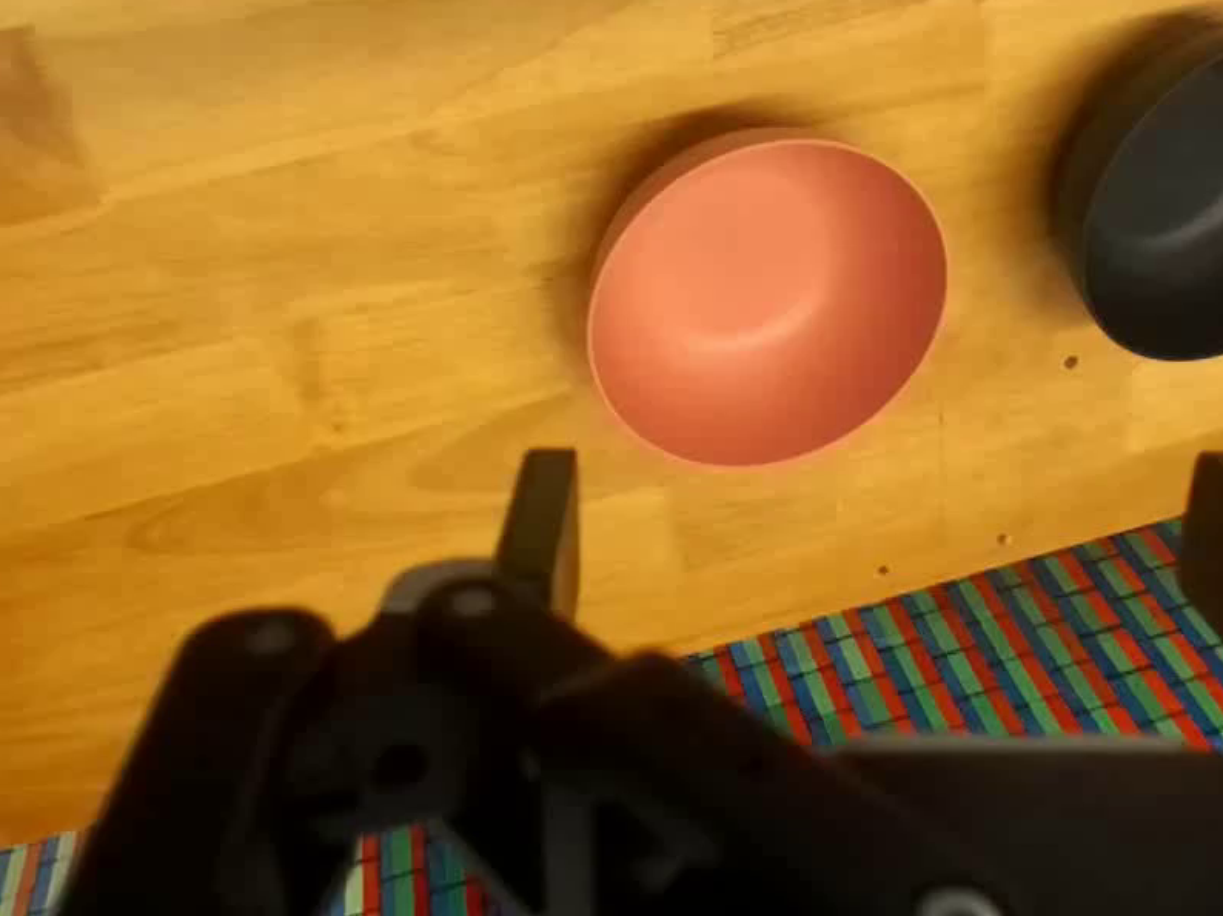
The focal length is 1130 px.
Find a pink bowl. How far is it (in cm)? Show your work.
Pixel: (769, 265)
Endpoints: (596, 271), (935, 330)
Apparent size = sqrt((935 - 596)^2 + (330 - 271)^2) = 344 px
Physical size ≈ 16.6 cm
Distance from the camera = focal length * physical size / apparent size = 1130 * 16.6 / 344 = 54.5 cm
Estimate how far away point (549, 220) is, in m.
0.533
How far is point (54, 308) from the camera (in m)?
0.501
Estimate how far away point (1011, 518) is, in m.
0.720
